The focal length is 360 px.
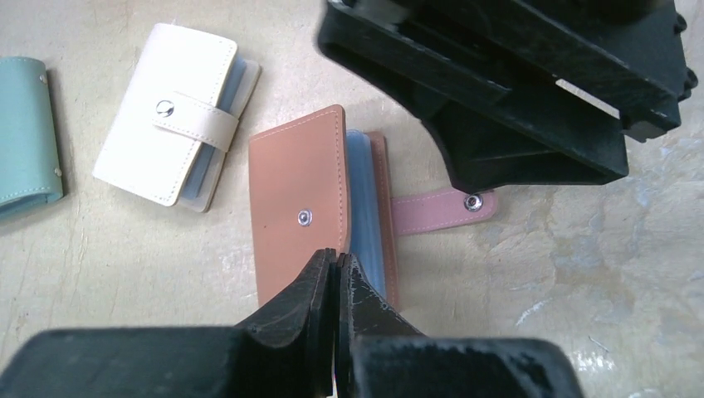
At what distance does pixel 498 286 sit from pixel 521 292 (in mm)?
12

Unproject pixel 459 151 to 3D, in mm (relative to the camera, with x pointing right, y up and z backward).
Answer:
(41, 20, -143)

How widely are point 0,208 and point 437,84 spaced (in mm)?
305

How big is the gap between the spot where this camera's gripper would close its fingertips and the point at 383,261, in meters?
0.058

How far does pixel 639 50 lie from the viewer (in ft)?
0.270

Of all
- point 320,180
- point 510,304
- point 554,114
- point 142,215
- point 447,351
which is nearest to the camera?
point 447,351

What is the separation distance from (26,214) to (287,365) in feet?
1.023

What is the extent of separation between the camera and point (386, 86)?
10.0 centimetres

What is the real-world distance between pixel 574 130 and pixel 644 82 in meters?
0.023

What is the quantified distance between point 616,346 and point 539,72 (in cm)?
15.5

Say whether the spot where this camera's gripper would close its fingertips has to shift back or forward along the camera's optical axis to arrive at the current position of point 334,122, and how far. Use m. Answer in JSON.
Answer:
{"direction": "forward", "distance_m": 0.021}

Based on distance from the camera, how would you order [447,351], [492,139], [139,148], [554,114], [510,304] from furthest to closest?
[139,148]
[510,304]
[492,139]
[554,114]
[447,351]

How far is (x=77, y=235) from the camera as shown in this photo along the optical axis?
246 millimetres

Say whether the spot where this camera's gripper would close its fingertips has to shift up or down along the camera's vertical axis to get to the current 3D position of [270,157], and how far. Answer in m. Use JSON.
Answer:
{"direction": "up", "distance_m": 0.047}

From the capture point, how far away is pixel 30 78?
25.2 cm

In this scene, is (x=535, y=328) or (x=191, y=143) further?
(x=191, y=143)

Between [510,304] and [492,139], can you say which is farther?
[510,304]

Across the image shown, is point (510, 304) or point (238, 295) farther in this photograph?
point (238, 295)

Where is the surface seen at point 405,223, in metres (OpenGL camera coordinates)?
(0.028, -0.013, -0.205)

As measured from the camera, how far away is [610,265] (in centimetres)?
18.3

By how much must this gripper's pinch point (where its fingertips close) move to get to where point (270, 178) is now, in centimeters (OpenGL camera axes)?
(-3.8, 3.6, -3.8)

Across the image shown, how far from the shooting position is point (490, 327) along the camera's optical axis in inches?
7.48

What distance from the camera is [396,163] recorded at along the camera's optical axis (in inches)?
8.29

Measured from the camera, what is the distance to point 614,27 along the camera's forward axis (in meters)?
0.081

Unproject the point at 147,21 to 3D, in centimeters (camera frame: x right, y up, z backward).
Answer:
(-15.3, 13.1, -25.9)

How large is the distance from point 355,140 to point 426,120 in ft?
0.288

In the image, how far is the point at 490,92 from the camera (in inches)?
3.50
